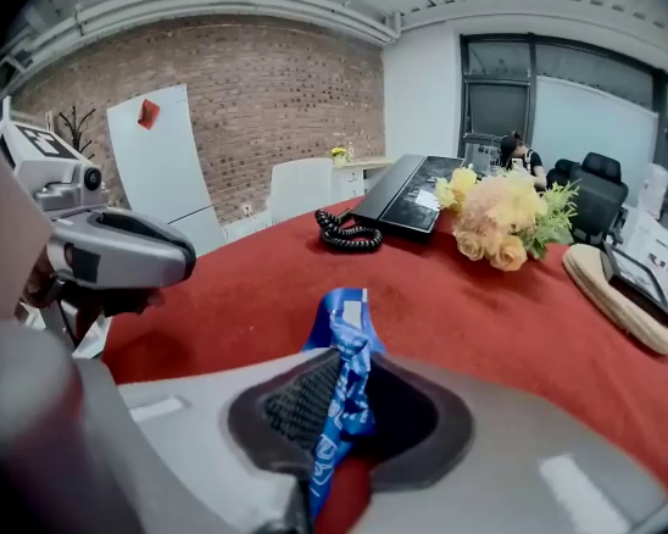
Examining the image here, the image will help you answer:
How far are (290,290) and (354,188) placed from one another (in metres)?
2.026

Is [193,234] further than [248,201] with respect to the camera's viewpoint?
No

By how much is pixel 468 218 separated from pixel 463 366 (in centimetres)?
14.7

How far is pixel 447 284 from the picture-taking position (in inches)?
6.23

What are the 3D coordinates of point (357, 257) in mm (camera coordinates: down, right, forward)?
(-11, 27, 211)

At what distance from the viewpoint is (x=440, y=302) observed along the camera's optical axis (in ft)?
0.470

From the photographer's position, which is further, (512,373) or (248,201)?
(248,201)

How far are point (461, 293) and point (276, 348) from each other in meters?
0.167

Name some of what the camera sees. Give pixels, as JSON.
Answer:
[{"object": "blue wrapper", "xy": [343, 368]}]

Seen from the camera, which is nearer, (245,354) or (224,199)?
(245,354)

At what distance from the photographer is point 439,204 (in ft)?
0.684

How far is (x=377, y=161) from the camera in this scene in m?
2.029

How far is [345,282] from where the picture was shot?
0.596ft

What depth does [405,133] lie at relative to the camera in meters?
2.266

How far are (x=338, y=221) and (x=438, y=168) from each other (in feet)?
0.611

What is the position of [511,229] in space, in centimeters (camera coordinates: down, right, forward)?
(-3.5, 16.9, 12.7)

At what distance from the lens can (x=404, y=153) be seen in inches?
96.54

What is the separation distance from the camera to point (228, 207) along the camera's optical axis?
5.848 feet
